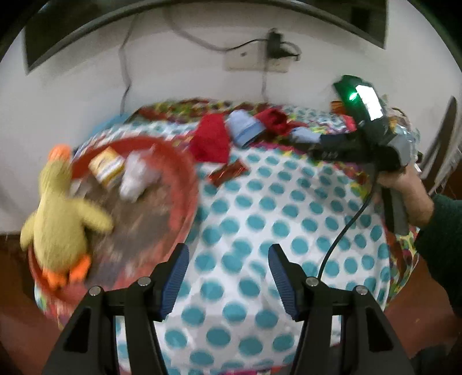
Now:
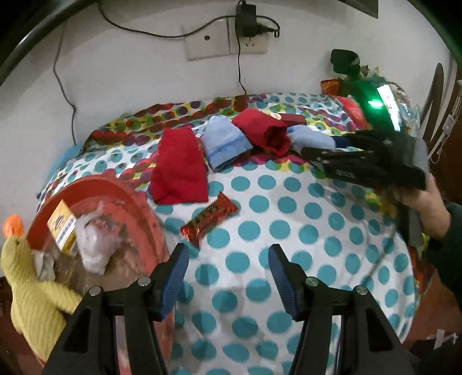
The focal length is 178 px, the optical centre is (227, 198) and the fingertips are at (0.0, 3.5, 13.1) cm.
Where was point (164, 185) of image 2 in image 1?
[199, 147]
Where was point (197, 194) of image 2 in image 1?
[222, 158]
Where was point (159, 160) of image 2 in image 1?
[199, 131]
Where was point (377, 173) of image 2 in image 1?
[358, 151]
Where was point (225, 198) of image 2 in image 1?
[241, 162]
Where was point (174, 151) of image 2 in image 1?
[209, 127]
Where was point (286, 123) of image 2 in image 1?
[292, 125]
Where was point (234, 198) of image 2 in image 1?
[248, 164]
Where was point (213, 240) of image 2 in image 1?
[229, 186]
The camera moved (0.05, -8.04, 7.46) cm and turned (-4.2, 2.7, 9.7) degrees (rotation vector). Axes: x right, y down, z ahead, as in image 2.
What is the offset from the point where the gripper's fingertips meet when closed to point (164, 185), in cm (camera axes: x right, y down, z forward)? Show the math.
Match in image 1: (199, 147)
Lens distortion: small
Corrected for the turn = (199, 147) rotated by (4.2, -2.7, -9.7) degrees = (180, 138)
Shift in y = 138 - 185 = -47 px
Pixels from centre = 138 - 198 = -60 px
Depth = (focal length · move down - pixels from centre · move ahead) / shift = (178 · (-8.04) - (-60) · 7.46) / (-47) = (-1431.12 - (-447.6)) / (-47) = -983.52 / (-47) = 20.9 cm
Right of the camera ≈ -7.9 cm
Down from the camera ≈ -1.7 cm
From the fingertips = (right, down, depth) - fingertips = (-7.9, -1.7, 20.9) - (0.0, 3.5, 13.1) = (-7.9, -5.2, 7.8) cm
Between the fingers? no
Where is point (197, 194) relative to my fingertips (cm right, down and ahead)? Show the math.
Match in image 1: (222, 158)
Lens distortion: small
Corrected for the turn = (222, 158) rotated by (4.2, -2.7, -9.7) degrees = (205, 146)
Shift in y = 146 - 194 = -48 px
Pixels from centre = 146 - 198 = -52 px
Depth = (focal length · move down - pixels from centre · move ahead) / shift = (178 · (-8.04) - (-52) · 7.46) / (-48) = (-1431.12 - (-387.92)) / (-48) = -1043.2 / (-48) = 21.7 cm
Right of the camera = (x - centre x) · depth / focal length = (197 - 227) · 21.7 / 178 = -3.7 cm
Down from the camera = (y - centre y) · depth / focal length = (194 - 198) · 21.7 / 178 = -0.5 cm
From the fingertips = (right, down, depth) - fingertips = (-3.7, -0.5, 21.7) - (0.0, 3.5, 13.1) = (-3.7, -4.0, 8.6) cm
Between the fingers? no
